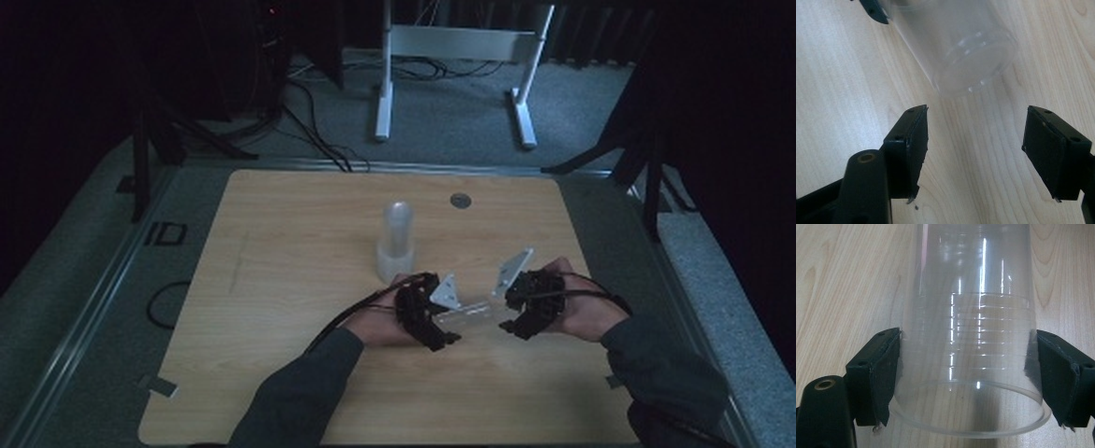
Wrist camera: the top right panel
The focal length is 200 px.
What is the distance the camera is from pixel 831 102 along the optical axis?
0.185m

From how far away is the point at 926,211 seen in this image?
19.8cm

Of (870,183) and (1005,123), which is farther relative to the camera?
(1005,123)

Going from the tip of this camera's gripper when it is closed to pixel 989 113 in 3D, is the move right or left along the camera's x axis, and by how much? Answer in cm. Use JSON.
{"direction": "right", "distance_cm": 3.0}

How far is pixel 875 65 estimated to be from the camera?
18.7 centimetres

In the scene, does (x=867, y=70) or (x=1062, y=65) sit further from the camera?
(x=1062, y=65)

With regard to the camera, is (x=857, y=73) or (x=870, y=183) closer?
(x=870, y=183)

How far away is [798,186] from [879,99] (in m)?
0.104

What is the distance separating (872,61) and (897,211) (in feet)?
0.465

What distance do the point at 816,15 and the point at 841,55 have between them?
39mm

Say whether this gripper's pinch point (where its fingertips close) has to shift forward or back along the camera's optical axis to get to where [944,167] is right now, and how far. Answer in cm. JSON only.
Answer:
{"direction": "forward", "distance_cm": 8.7}

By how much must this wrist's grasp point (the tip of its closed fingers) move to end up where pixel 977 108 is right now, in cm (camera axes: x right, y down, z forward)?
(1.7, -1.0, 8.7)

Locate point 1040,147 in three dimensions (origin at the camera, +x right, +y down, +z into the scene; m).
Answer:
(0.041, 0.015, 0.085)

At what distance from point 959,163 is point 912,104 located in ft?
0.242

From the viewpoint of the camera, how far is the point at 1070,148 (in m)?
0.067

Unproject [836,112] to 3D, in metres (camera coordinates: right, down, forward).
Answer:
(-0.097, 0.000, 0.186)

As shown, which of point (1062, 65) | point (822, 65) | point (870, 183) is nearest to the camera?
point (870, 183)

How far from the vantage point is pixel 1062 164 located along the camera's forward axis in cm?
6.9

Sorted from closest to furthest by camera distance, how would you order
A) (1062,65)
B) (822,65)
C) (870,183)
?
(870,183) → (822,65) → (1062,65)

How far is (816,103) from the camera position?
184 mm

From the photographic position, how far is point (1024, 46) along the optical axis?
7.93 inches

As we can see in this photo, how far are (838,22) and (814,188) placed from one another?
0.150 meters

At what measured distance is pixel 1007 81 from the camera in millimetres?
201

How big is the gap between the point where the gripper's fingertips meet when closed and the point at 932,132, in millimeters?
89

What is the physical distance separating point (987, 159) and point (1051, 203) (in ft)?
0.297

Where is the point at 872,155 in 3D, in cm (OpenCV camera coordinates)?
(-2.4, 1.5, 6.9)

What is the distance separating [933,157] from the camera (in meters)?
0.197
